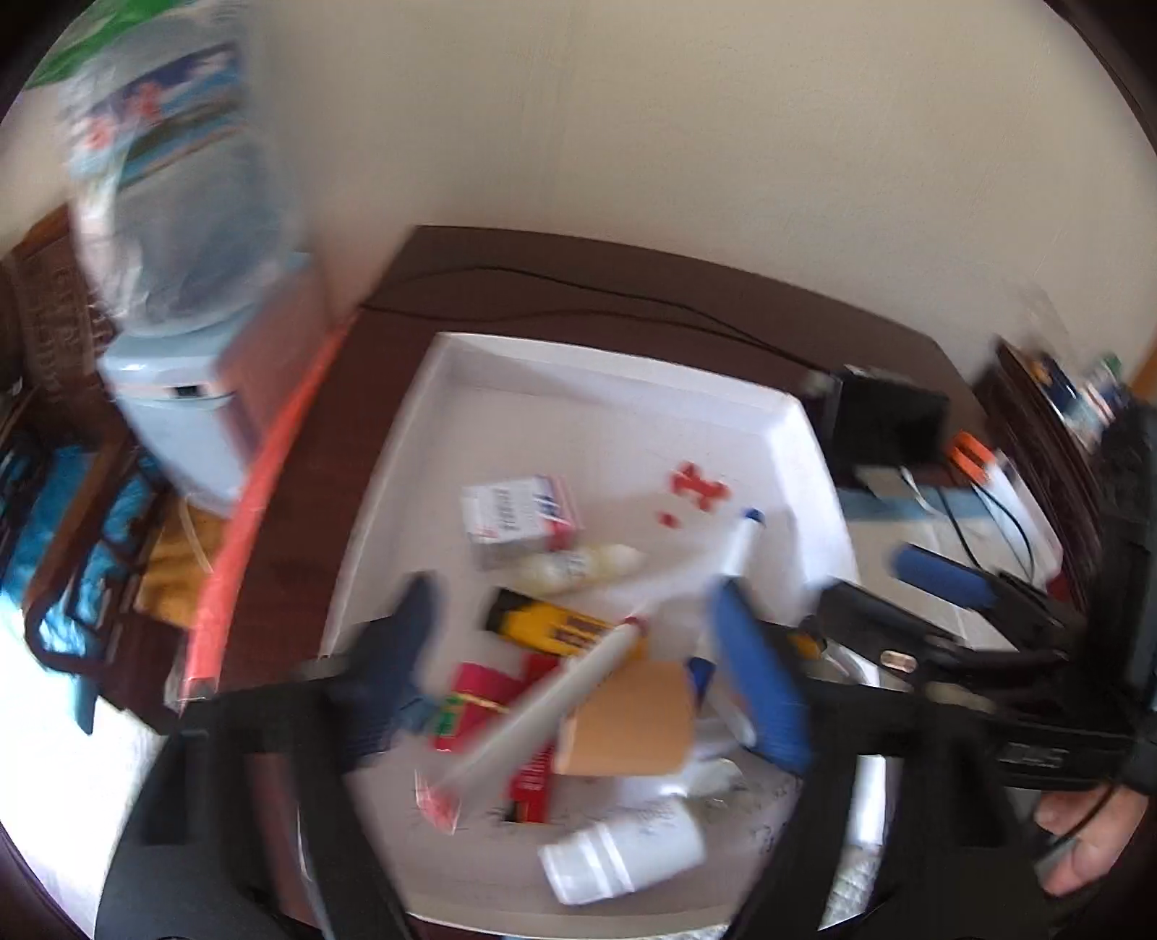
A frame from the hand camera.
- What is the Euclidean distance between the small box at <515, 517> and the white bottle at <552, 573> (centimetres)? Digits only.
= 3.1
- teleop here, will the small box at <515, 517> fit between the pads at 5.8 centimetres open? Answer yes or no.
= yes
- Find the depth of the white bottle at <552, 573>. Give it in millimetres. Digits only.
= 204
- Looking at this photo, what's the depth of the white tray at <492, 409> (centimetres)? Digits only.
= 28.6
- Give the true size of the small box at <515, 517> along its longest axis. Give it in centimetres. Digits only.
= 5.1
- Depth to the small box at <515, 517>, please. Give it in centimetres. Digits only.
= 20.3
